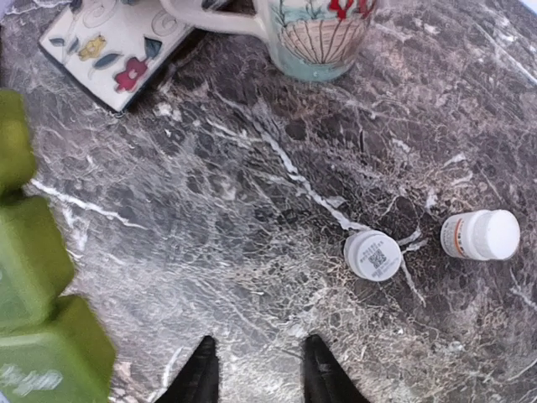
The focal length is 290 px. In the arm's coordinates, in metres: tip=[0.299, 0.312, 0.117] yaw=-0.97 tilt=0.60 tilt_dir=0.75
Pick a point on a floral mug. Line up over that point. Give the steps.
Floral mug: pixel (312, 37)
Where the gripper would land: (276, 297)
Gap right in the picture ≈ 0.026 m
Gap up in the picture ≈ 0.155 m
Picture right, in the arm's axes = (cos(yaw), sin(yaw)) = (cos(-0.97), sin(-0.97)) = (0.565, -0.825)
Picture up, in the arm's axes = (-sin(yaw), cos(yaw)) = (0.825, 0.565)
Move = gap right × picture right + gap up × picture up = 0.026 × (0.565, -0.825) + 0.155 × (0.825, 0.565) = (0.143, 0.066) m
New position = tip + move = (0.299, 0.312) + (0.143, 0.066) = (0.442, 0.378) m
Distance to move = √(0.143² + 0.066²) = 0.157 m
Lined up already (within 0.02 m)? 0.157 ≥ 0.02, so no
